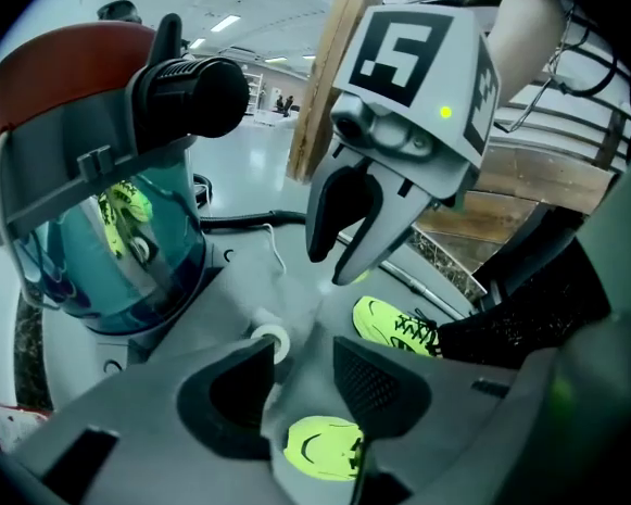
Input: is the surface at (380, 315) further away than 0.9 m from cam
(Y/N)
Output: N.
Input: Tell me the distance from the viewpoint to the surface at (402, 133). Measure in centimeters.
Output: 8.0 cm.
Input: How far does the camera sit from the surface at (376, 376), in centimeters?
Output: 6.1 cm.
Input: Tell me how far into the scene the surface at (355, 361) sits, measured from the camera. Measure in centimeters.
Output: 7.4 cm.
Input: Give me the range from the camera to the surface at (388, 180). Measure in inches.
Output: 4.0 in.
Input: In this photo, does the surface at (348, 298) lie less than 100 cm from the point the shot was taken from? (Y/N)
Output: Y.
